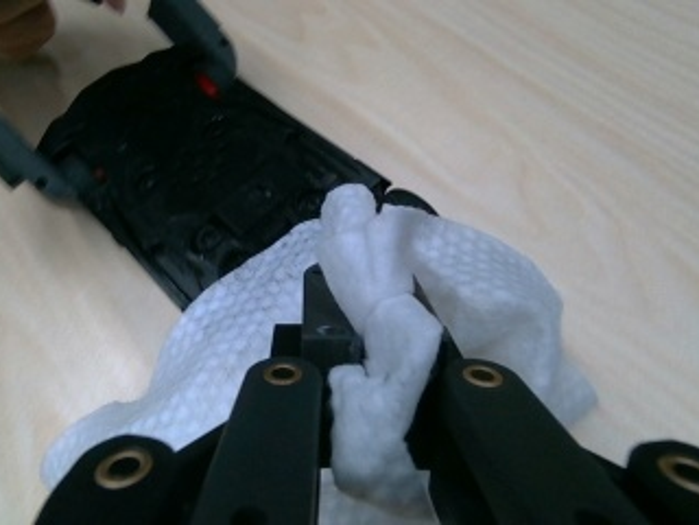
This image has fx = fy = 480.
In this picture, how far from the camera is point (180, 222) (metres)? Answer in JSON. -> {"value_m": 0.152}
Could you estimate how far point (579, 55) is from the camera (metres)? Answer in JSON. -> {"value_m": 0.211}
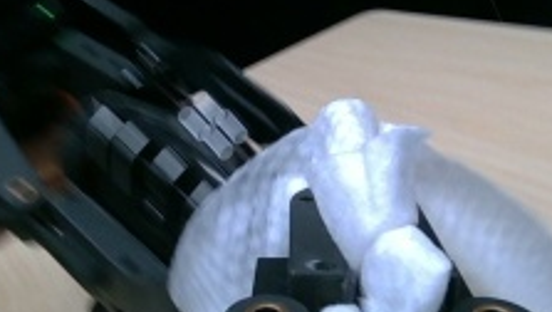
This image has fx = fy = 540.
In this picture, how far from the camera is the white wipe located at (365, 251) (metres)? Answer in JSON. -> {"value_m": 0.080}
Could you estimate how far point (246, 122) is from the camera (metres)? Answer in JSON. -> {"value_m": 0.187}
